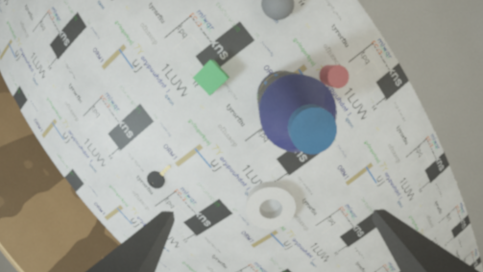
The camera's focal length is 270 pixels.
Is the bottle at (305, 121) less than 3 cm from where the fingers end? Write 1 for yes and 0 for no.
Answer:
0
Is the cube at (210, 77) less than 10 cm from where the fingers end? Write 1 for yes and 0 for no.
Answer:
0
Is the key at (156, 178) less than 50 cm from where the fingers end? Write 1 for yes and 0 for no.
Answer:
1
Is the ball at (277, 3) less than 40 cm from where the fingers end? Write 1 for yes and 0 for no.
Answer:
1
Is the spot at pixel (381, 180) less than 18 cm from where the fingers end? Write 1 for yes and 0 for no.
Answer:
0
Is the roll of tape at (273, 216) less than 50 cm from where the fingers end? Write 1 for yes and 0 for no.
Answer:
1
